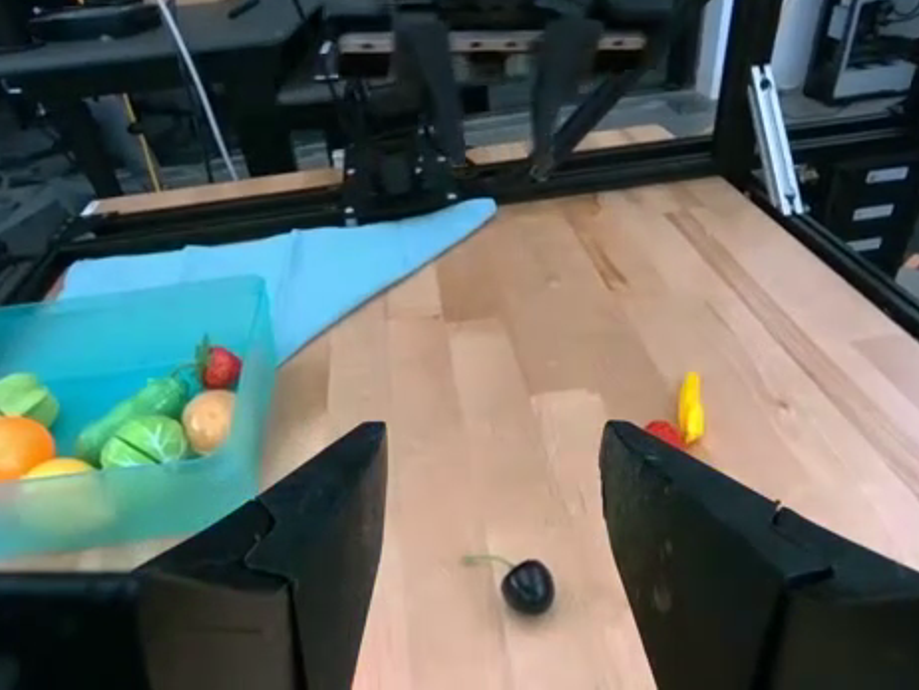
**Question:** How far must the end effector move forward until its tips are level with the red strawberry seen at column 219, row 364 (centimetres)? A rough figure will do. Leave out the unit.
**Answer:** 32

**Question:** How far must the end effector move forward until its tips are level with the orange seen at column 6, row 444 (centimetres)? A rough figure will do. Leave out the unit.
**Answer:** 24

**Question:** how much to nudge the hand left or right for the orange seen at column 6, row 444
Use centimetres. A rough figure will do. Leave out the unit. Positive means right.
**Answer:** -27

**Question:** Left or right of the gripper: the red strawberry seen at column 219, row 364?
**Answer:** left

